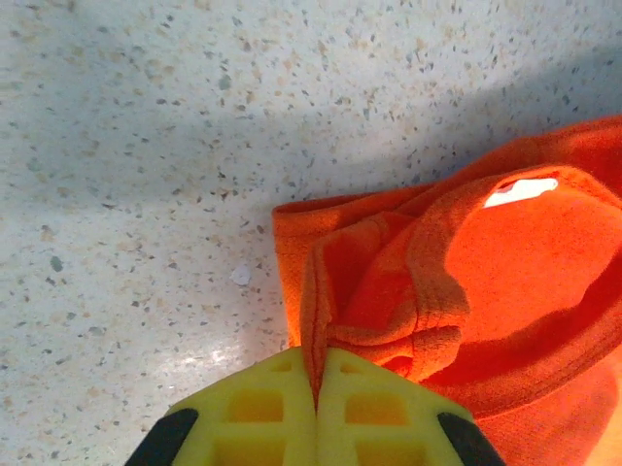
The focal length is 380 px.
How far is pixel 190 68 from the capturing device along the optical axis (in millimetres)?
126

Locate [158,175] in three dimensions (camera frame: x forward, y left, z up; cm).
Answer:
(13.1, 5.3, 2.0)

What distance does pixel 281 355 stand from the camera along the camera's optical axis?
84mm

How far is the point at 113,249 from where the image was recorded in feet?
0.436

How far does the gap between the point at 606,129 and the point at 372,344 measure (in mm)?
134

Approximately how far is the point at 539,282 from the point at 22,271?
20.9 centimetres

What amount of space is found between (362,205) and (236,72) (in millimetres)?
66

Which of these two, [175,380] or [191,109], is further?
[175,380]

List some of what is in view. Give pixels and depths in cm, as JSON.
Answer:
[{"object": "white tag", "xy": [520, 191], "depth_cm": 14.2}]

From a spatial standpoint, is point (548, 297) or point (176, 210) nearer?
point (176, 210)

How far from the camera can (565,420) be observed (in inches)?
7.67

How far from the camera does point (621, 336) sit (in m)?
0.173

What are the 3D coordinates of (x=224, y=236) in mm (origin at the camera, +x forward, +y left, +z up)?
(143, 32, -1)

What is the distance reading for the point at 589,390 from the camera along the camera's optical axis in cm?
19.8

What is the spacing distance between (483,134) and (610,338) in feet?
0.368

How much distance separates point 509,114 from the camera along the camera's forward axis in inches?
6.53

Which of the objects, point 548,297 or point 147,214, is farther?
point 548,297

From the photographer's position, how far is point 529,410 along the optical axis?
0.594 feet
